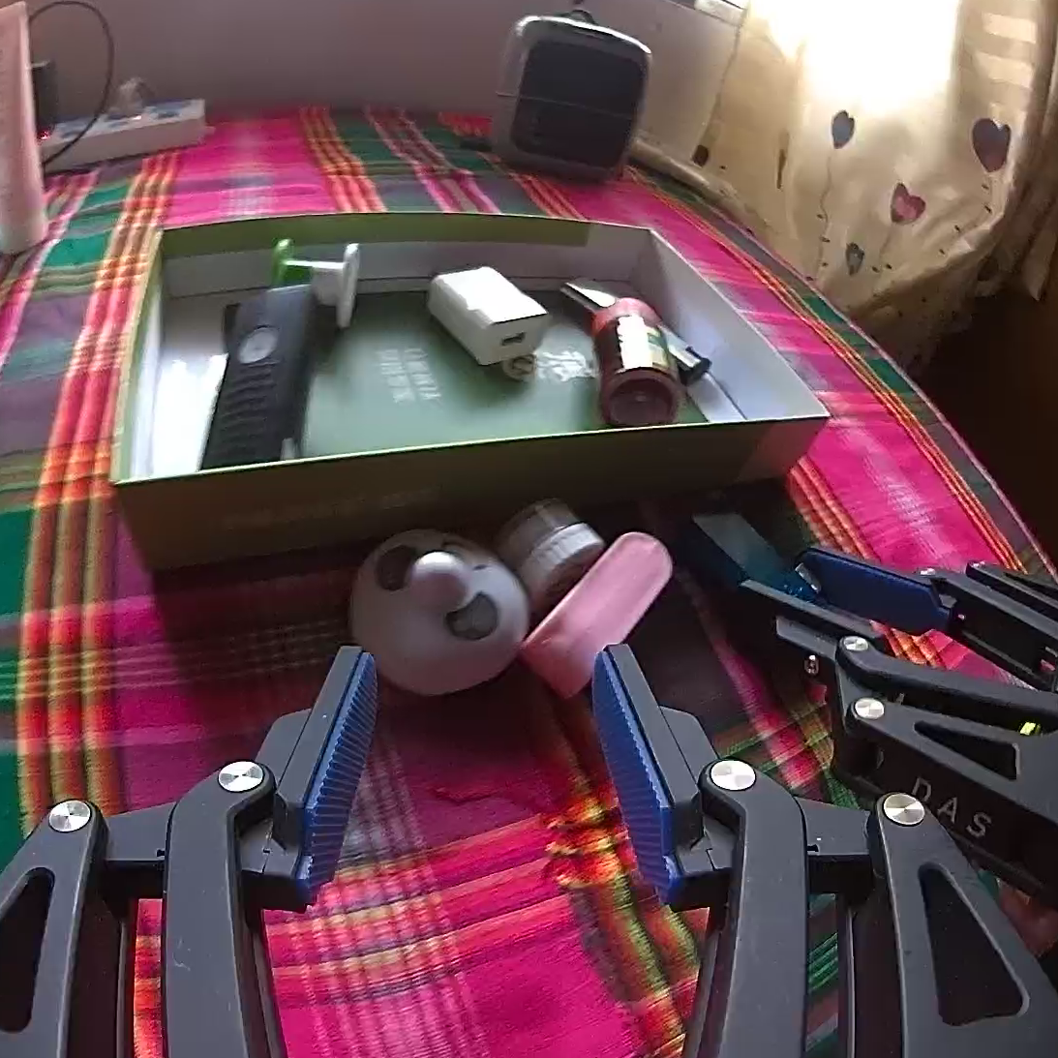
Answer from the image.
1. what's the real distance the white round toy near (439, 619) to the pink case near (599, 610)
Approx. 3.9 centimetres.
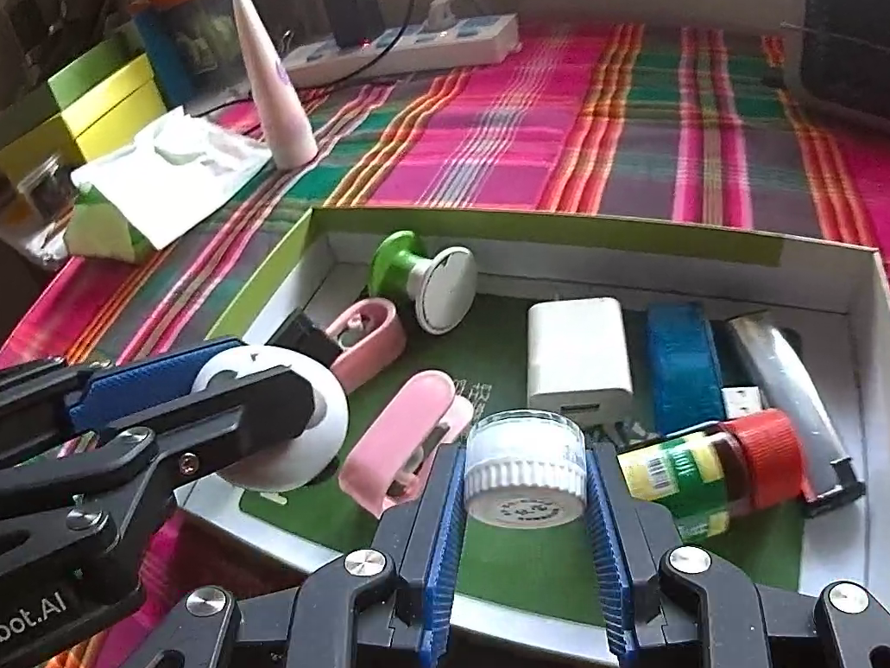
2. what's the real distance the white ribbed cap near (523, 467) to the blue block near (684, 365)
Approx. 8.1 centimetres.
